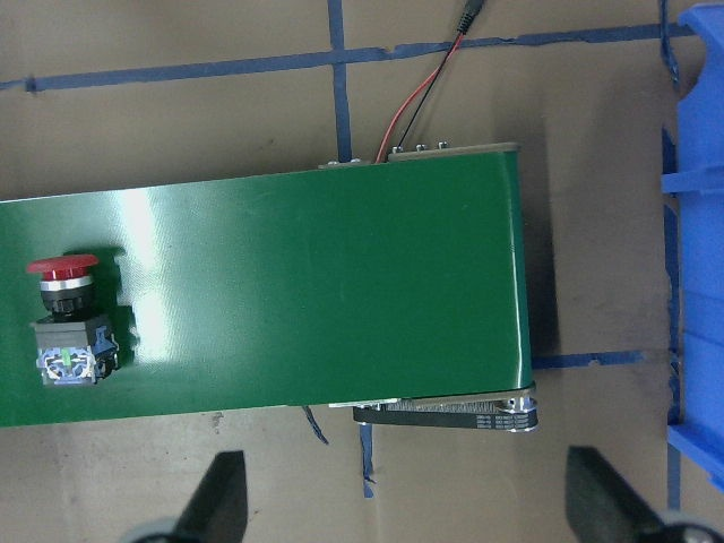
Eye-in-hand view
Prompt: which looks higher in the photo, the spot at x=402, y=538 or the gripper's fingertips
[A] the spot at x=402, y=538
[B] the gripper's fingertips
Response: B

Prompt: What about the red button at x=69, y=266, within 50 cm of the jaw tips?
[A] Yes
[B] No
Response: A

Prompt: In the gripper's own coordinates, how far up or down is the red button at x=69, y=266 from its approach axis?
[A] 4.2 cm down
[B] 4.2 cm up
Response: B

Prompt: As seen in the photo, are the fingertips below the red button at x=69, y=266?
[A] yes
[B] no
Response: A

